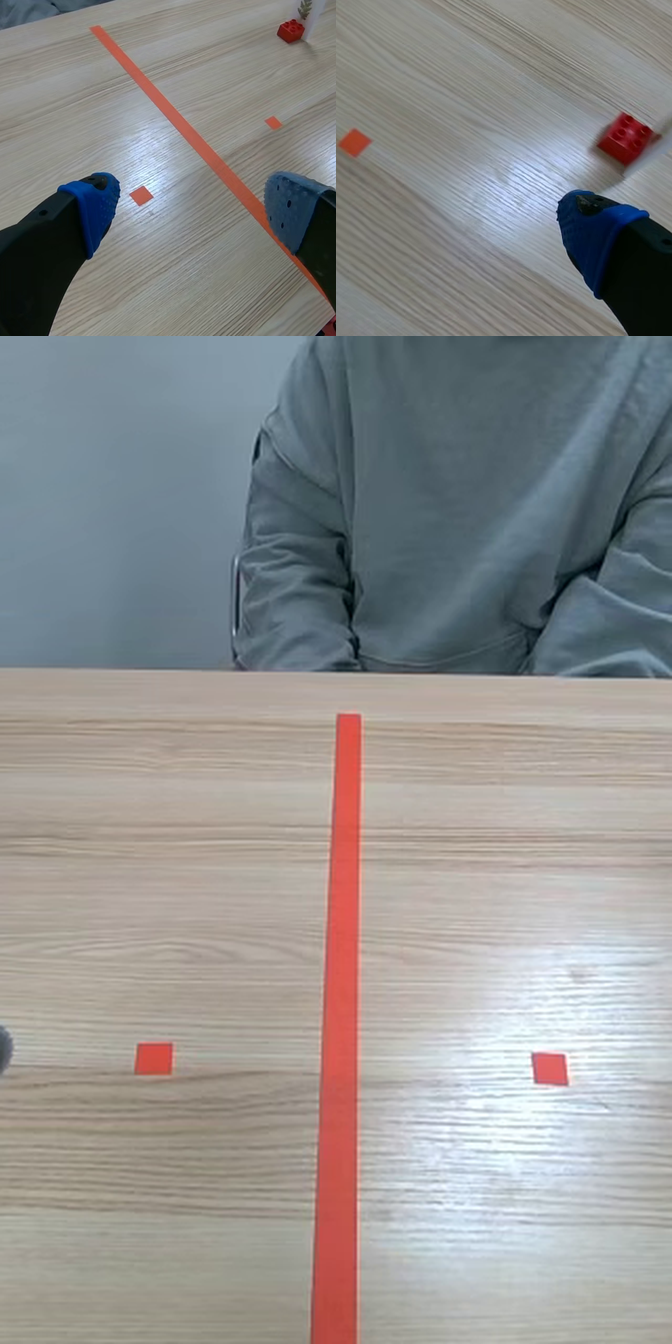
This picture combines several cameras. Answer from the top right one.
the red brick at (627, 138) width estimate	35 mm
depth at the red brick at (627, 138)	300 mm
